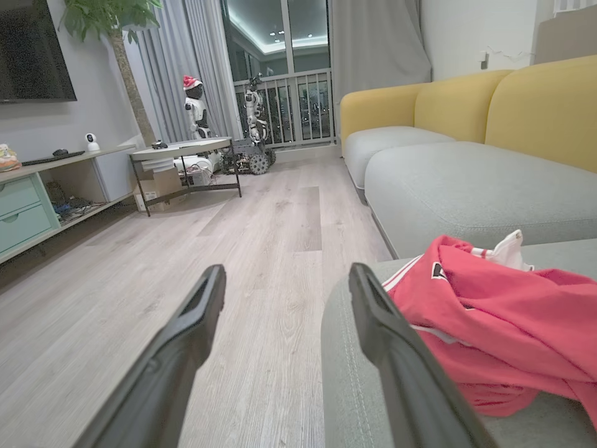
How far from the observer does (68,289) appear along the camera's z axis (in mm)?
1373

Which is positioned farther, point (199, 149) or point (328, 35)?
point (328, 35)

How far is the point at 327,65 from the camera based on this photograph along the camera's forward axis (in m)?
3.79

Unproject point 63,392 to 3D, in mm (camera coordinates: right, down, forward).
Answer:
(-641, 460, 809)

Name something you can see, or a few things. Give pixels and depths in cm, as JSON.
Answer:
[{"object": "clothing", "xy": [509, 324], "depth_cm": 26.3}]

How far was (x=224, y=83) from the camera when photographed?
3633 mm

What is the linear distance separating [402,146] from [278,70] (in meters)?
2.73

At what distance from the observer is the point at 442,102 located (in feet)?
7.02

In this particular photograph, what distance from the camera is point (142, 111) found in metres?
2.79

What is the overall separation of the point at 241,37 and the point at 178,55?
83.7cm

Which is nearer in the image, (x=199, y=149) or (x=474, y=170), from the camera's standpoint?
(x=474, y=170)

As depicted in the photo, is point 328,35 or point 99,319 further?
point 328,35

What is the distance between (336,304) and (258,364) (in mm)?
445

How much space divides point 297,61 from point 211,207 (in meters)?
2.46

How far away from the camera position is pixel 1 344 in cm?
104.2

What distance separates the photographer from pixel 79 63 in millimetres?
2387

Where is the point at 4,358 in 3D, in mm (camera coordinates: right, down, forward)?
(-971, 445, 962)

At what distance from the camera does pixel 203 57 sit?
137.47 inches
